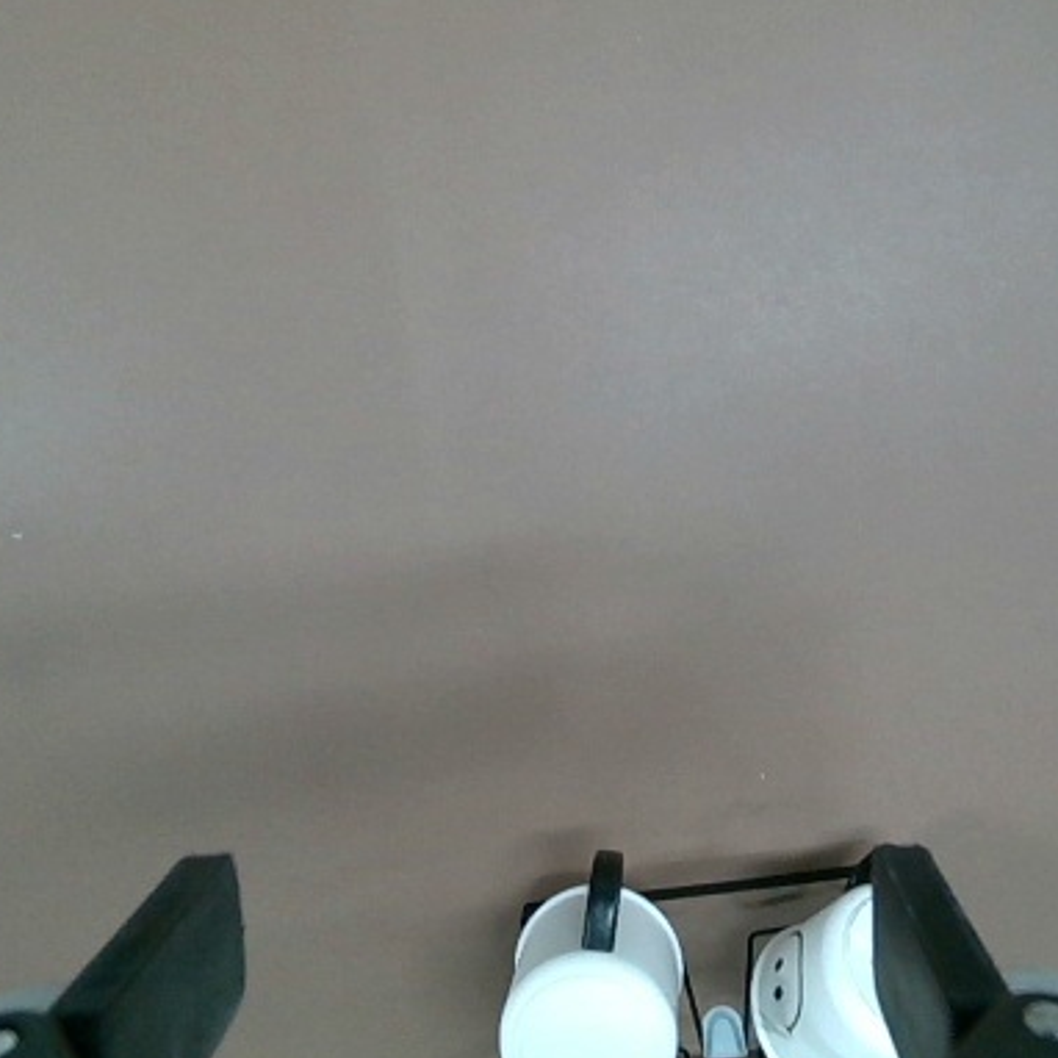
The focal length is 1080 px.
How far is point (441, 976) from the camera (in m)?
0.68
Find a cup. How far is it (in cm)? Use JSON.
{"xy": [588, 1020], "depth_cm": 52.5}
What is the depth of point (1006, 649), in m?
0.65
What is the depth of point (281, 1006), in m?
0.69
